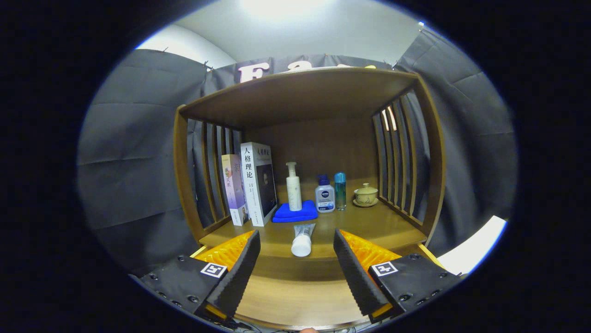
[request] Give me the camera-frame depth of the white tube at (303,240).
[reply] 25.2 centimeters
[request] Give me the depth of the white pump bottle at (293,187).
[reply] 47.5 centimeters
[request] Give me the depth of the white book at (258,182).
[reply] 40.4 centimeters
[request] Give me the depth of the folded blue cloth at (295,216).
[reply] 42.3 centimeters
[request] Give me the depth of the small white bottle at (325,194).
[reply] 46.0 centimeters
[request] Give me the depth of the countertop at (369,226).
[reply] 32.9 centimeters
